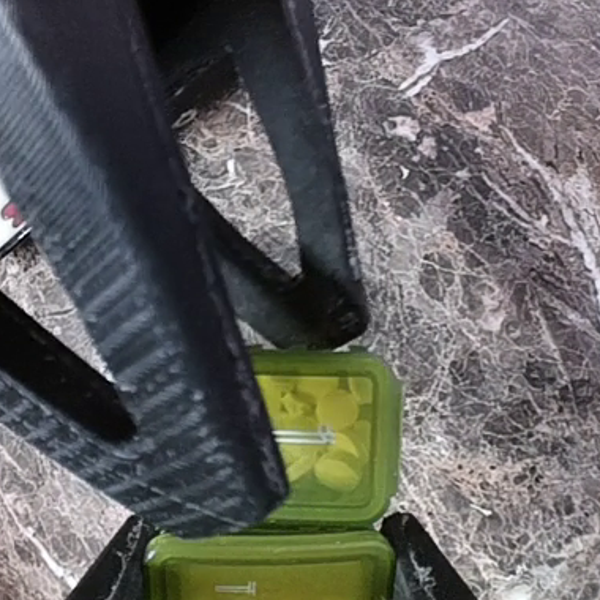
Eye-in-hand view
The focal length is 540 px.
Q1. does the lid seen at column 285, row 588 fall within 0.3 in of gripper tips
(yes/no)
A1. no

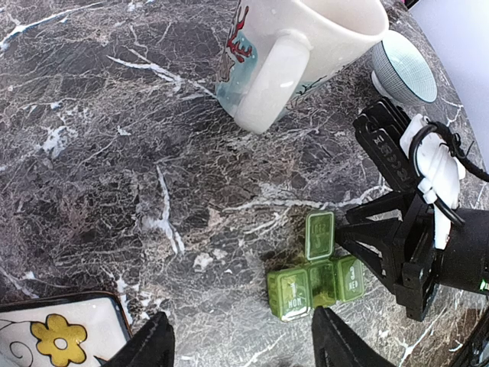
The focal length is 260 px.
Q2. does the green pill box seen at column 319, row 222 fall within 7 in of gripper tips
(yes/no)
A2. yes

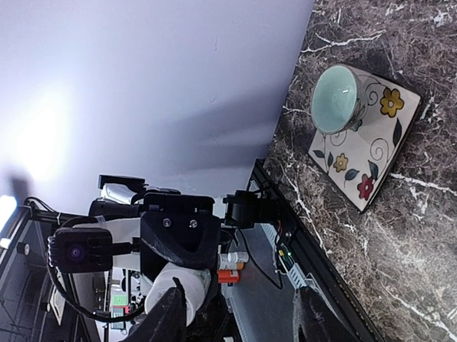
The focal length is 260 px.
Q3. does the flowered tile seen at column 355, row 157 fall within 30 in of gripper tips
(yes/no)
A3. yes

